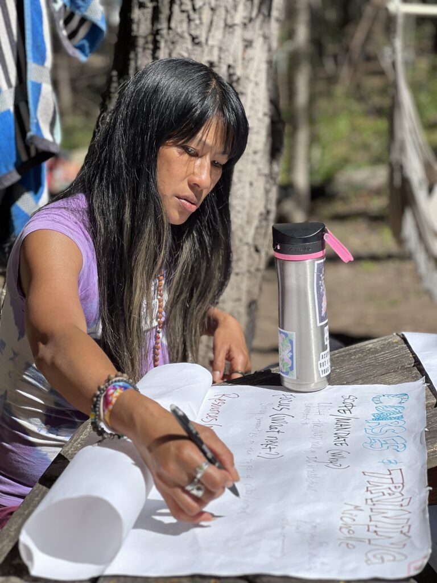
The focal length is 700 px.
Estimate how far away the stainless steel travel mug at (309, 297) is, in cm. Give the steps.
Edge pixels: (309, 222), (318, 391)
Physical span ≈ 34.4 cm
Apparent span = sqrt((318 - 309)^2 + (391 - 222)^2) = 169 px
Depth = focal length * physical span / apparent span = 700 * 34.4 / 169 = 142.5 cm
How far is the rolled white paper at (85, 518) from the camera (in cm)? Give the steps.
Edge pixels: (129, 442), (31, 575)
Physical span ≈ 23.3 cm
Apparent span = sqrt((129 - 31)^2 + (575 - 442)^2) = 165 px
Depth = focal length * physical span / apparent span = 700 * 23.3 / 165 = 98.8 cm
